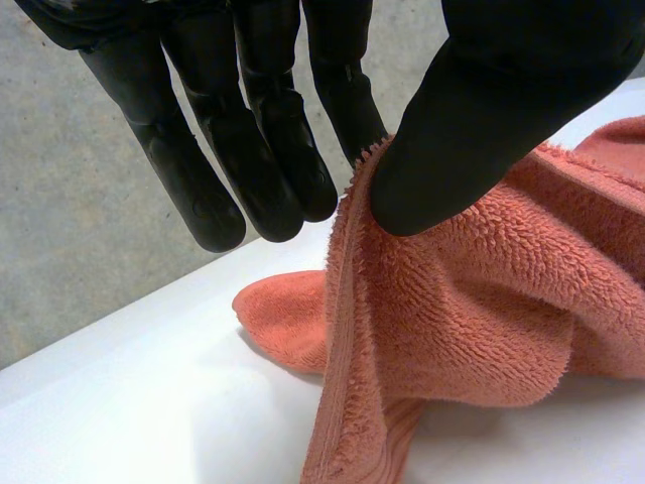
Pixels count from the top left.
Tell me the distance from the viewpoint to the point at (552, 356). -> Approximately 172 mm.
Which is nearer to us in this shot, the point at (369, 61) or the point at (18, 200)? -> That's the point at (18, 200).
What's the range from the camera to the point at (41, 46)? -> About 524 mm.
